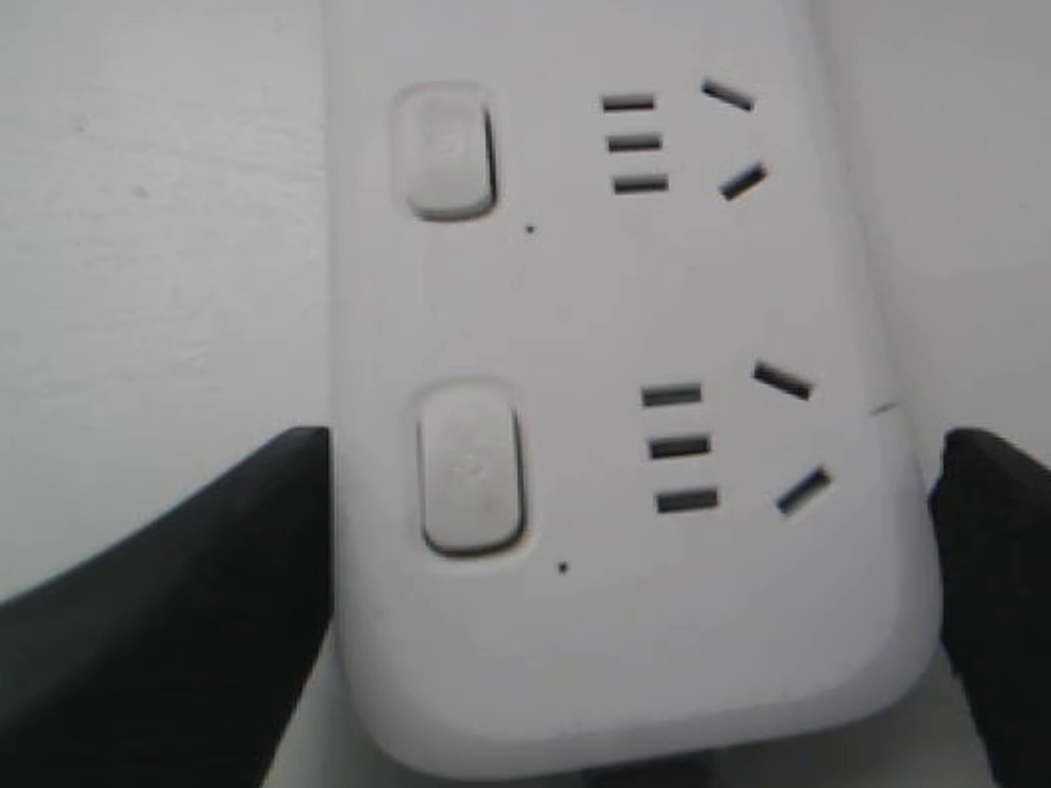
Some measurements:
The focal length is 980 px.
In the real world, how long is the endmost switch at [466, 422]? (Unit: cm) 1.9 centimeters
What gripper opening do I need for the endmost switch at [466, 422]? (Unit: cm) 1.1 centimeters
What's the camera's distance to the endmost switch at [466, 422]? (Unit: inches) 4.5 inches
